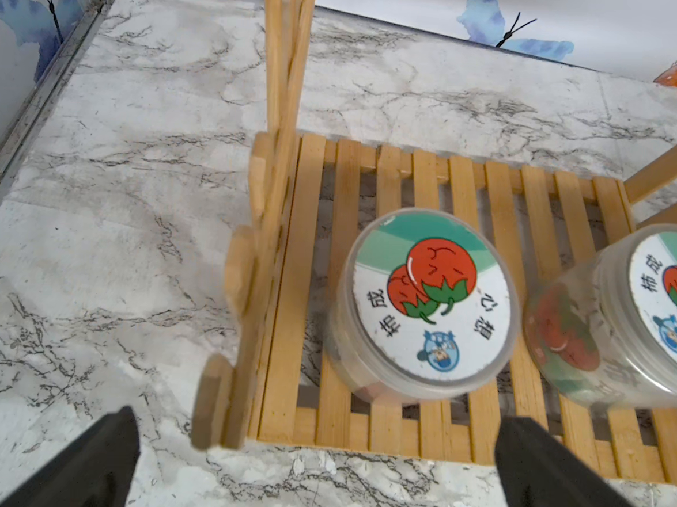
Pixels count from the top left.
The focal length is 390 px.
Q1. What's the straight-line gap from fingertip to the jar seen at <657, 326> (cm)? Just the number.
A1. 16.5

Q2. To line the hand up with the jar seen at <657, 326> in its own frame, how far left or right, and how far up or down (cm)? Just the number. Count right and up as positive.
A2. [14.8, -2.8]

